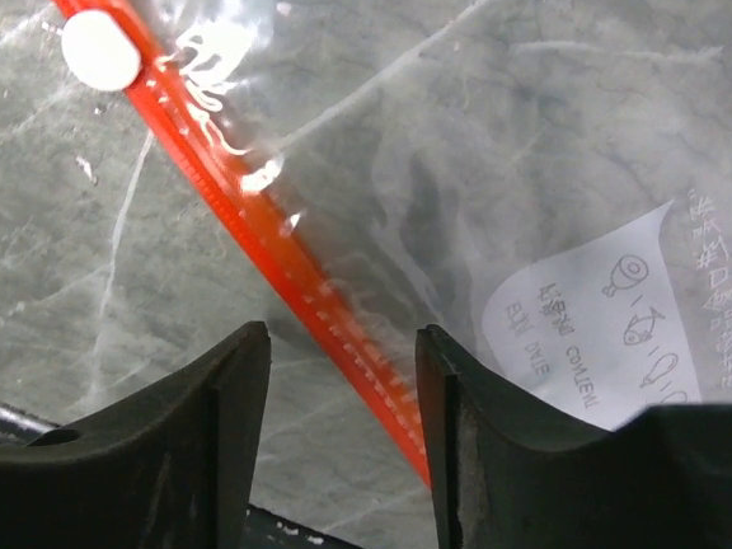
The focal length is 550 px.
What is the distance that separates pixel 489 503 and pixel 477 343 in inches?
3.84

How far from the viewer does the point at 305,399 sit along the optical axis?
0.568 ft

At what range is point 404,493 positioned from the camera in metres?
0.20

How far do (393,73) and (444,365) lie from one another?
65mm

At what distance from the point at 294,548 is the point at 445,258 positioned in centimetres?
13.5

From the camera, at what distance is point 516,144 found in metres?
0.13

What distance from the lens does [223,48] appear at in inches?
4.71

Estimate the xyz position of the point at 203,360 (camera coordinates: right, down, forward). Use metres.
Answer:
(-0.033, 0.018, 0.113)

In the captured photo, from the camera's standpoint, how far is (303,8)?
11.6 cm

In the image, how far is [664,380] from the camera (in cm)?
17.2

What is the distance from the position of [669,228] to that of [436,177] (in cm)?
6.4

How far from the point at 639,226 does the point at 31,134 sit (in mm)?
153

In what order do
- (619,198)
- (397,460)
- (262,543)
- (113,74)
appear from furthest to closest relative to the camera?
(262,543) > (397,460) > (619,198) > (113,74)

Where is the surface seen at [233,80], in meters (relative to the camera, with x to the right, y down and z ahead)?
(-0.030, -0.044, 0.123)

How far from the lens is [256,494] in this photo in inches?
7.74

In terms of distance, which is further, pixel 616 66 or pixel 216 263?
pixel 216 263

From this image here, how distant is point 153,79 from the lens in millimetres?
119

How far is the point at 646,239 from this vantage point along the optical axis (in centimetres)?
14.6

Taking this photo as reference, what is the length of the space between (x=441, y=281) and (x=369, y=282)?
20mm

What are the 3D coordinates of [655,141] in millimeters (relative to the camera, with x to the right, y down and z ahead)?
(70, -32, 132)

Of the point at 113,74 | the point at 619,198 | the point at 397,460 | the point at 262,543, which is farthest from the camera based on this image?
the point at 262,543

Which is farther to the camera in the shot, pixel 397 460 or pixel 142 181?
pixel 397 460

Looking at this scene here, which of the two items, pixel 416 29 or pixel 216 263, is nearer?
pixel 416 29
